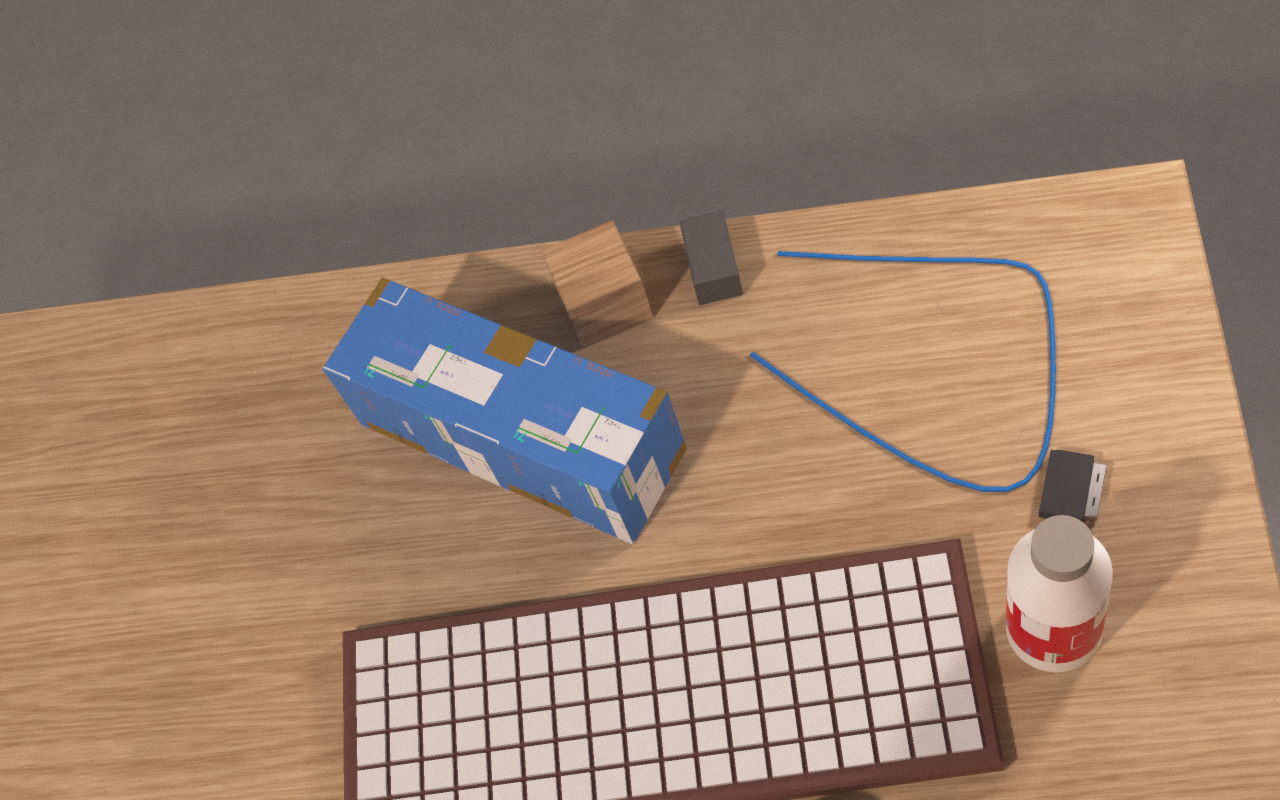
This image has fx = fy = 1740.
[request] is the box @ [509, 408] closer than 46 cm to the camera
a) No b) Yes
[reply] a
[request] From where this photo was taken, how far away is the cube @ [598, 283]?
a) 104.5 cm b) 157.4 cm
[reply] a
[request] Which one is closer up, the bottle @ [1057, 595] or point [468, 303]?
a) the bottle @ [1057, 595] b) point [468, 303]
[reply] a
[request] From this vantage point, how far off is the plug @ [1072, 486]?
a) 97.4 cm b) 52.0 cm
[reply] a
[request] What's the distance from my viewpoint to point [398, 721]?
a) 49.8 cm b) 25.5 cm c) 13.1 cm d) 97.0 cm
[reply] d
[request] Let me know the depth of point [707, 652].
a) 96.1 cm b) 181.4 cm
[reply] a
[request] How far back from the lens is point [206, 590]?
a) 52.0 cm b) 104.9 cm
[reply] b
